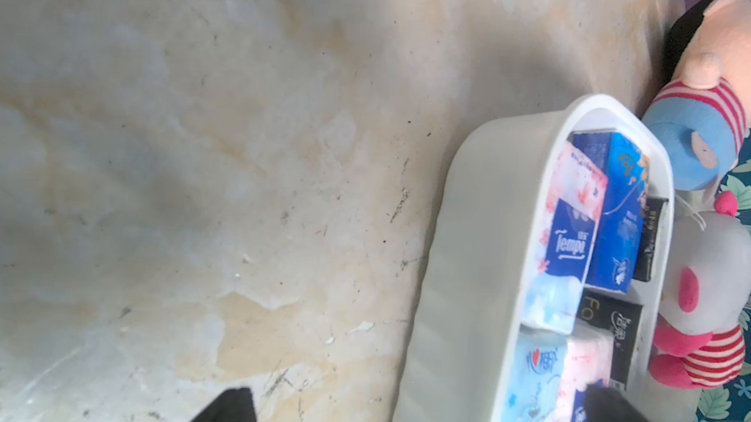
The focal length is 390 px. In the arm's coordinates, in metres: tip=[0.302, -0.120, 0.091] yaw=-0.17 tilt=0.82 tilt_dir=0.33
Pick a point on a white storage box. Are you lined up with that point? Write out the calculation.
White storage box: pixel (500, 174)
Where the gripper would land if lowered straight down: (291, 308)
Error right in the picture ~ 0.073 m
Error up in the picture ~ 0.047 m
Picture right, in the arm's axes = (cos(yaw), sin(yaw)) = (cos(-0.17), sin(-0.17)) = (0.986, -0.169)
Picture up, in the arm's axes = (-sin(yaw), cos(yaw)) = (0.169, 0.986)
Move = error right * picture right + error up * picture up = 0.073 * (0.986, -0.169) + 0.047 * (0.169, 0.986) = (0.080, 0.034) m
New position = tip + move = (0.302, -0.120) + (0.080, 0.034) = (0.382, -0.086) m
Distance to move = sqrt(0.080**2 + 0.034**2) = 0.087 m
Lined up (within 0.02 m)? 0.087 >= 0.02, so no
